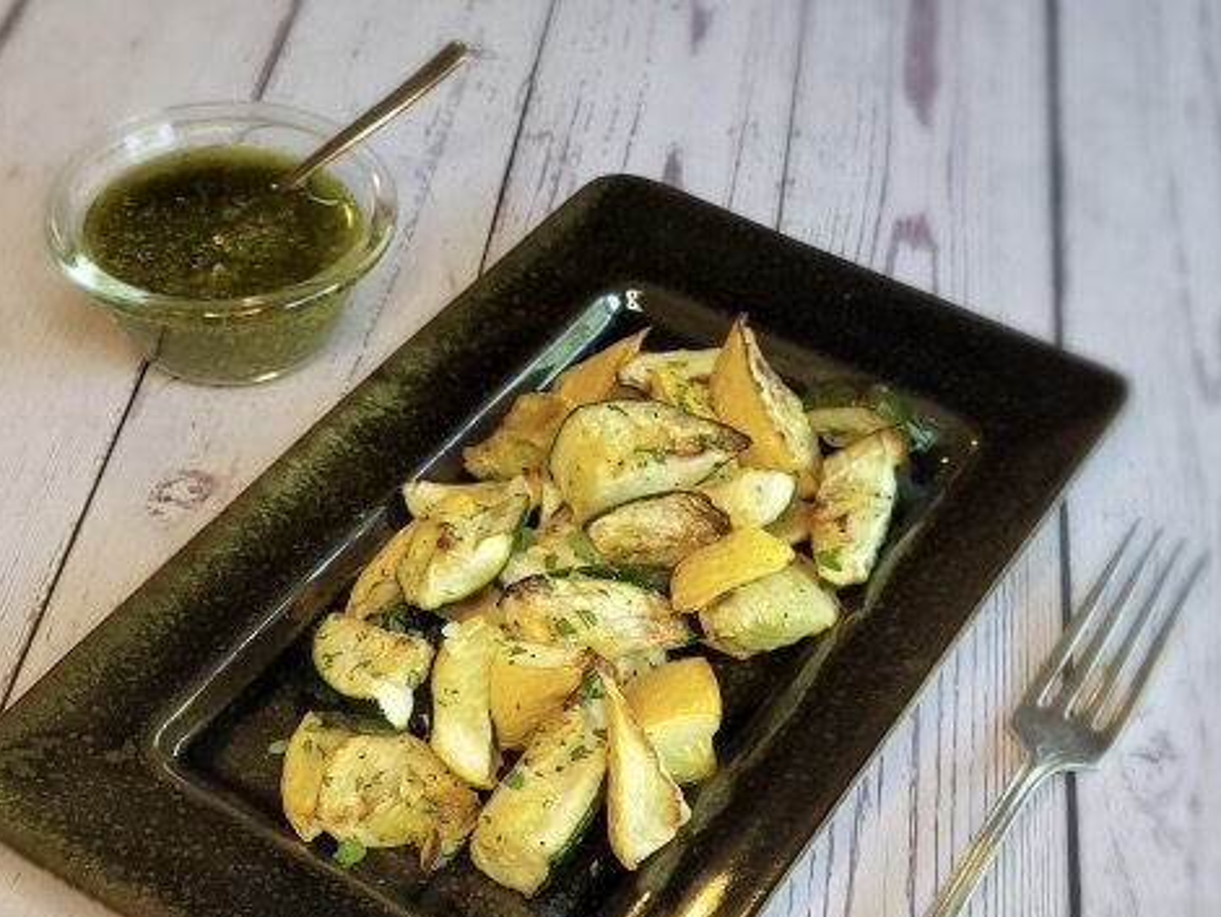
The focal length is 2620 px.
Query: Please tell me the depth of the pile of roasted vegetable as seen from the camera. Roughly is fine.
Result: Around 0.55 m.
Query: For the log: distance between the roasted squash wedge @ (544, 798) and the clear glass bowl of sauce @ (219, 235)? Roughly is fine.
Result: About 0.19 m.
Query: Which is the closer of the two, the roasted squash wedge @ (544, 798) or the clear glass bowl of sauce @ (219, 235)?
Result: It looks like the roasted squash wedge is nearer.
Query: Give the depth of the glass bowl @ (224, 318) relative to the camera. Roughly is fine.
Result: Estimated at 0.61 m.
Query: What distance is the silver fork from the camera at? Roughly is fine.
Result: Maybe 0.56 m.
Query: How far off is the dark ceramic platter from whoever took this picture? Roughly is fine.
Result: Somewhere near 0.57 m.
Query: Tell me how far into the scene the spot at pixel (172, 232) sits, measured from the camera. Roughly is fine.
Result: Depth: 0.63 m.
